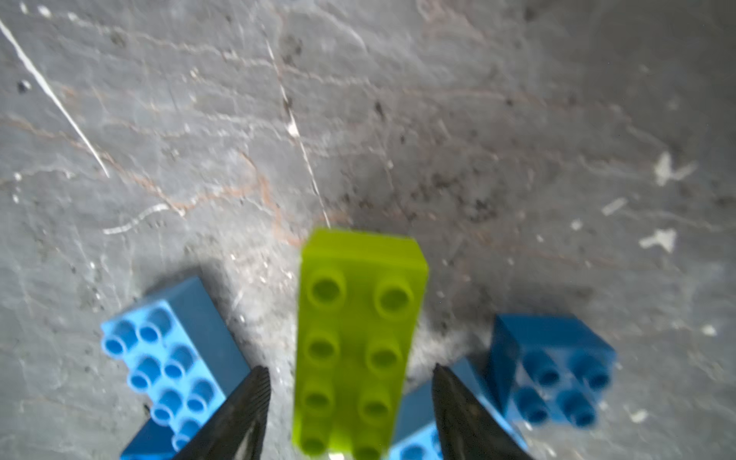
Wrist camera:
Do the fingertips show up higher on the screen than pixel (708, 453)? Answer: yes
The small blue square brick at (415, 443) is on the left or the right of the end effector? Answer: right
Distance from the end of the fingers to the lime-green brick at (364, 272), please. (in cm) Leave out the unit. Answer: 5.2
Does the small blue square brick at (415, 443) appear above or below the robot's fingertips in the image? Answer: below
